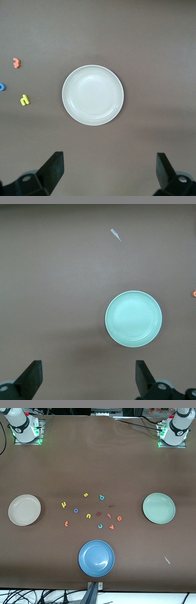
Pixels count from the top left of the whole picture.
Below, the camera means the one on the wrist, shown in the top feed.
Is the beige plate at (93, 95) located on the left relative to the gripper in this image? Write 1 for yes and 0 for no. 1
Compute the up-down displacement of the beige plate at (93, 95) from the gripper's pointing axis in the gripper's frame. Roughly 2.9 cm up.
